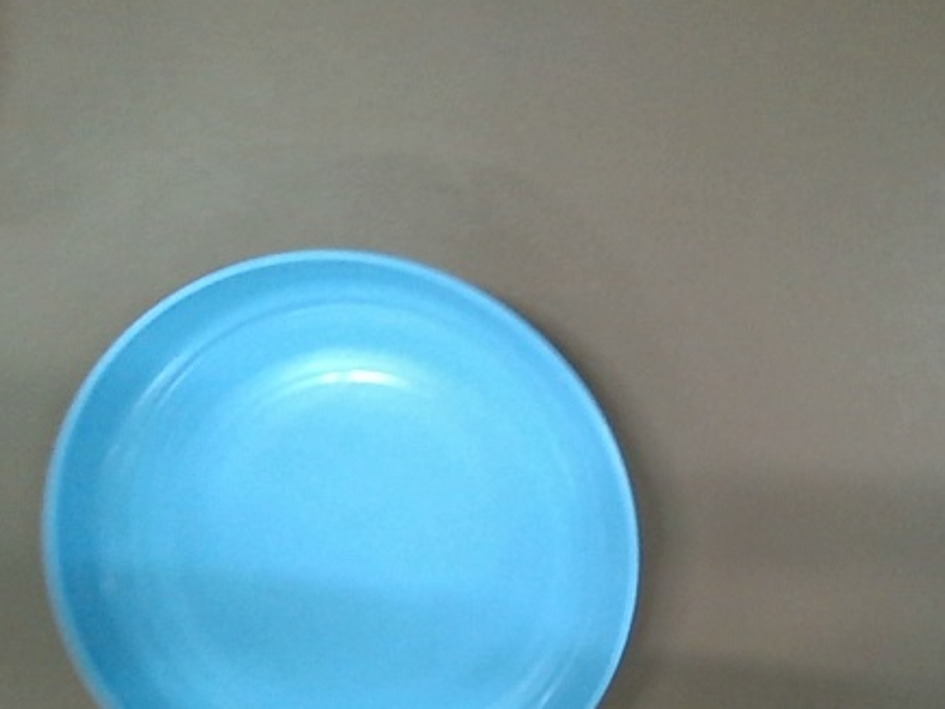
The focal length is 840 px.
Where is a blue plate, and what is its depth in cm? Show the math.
Location: (339, 518)
Edges: (65, 419), (618, 658)
Size in pixels = sqrt((618 - 65)^2 + (658 - 419)^2) = 602 px
Actual size ≈ 19.9 cm
Distance from the camera = focal length * actual size / size in pixels = 840 * 19.9 / 602 = 27.8 cm
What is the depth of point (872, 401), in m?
0.289
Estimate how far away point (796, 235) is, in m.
0.283
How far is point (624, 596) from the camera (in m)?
0.283
